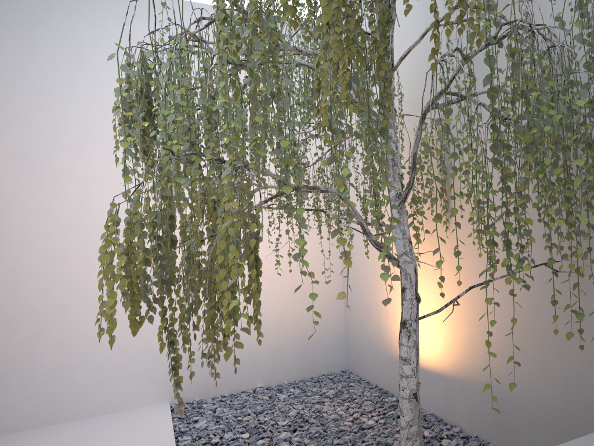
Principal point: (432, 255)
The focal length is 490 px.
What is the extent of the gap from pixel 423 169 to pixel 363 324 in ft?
9.52

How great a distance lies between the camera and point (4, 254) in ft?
11.0

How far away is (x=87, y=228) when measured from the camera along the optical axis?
360 centimetres

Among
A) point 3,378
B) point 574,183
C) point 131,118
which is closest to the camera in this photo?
point 574,183

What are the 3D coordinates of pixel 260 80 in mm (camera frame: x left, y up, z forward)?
(484, 479, 1333)

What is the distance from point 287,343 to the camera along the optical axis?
4.31 metres

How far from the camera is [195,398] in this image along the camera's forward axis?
3939mm

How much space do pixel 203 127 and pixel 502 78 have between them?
54.9 inches

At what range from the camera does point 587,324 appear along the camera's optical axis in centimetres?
202

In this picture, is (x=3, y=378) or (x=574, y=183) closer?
(x=574, y=183)

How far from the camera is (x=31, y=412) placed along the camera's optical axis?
3419 mm

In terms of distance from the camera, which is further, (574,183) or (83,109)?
(83,109)

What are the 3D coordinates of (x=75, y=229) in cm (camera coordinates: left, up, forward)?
(262, 20, 356)

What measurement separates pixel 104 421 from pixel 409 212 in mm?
2613

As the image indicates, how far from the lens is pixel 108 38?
12.1 ft

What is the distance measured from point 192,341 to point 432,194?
243 centimetres

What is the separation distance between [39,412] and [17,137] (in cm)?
194

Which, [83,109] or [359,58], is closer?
[359,58]

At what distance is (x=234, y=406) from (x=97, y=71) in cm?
272

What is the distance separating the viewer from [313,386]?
13.4 feet

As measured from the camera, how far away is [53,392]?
11.4 feet

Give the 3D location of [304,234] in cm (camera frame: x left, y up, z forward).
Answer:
(117, 20, 440)

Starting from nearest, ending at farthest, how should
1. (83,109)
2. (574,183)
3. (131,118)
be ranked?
(574,183), (131,118), (83,109)
